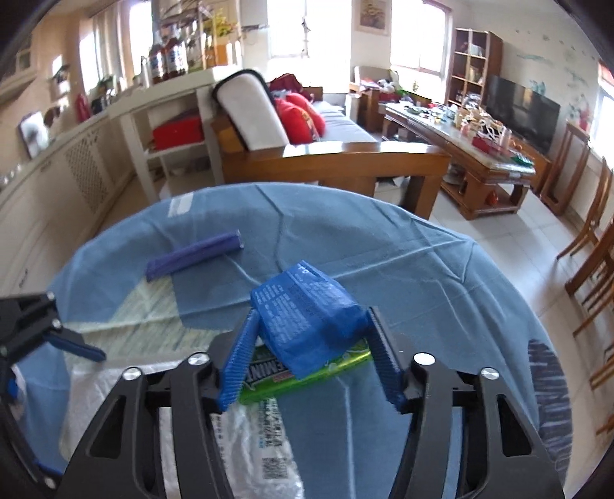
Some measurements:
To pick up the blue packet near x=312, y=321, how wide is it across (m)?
0.048m
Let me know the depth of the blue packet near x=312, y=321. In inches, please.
About 4.2in.
